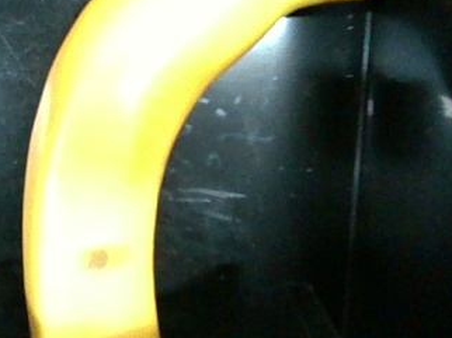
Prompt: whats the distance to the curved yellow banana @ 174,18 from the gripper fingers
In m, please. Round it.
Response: approximately 0.09 m

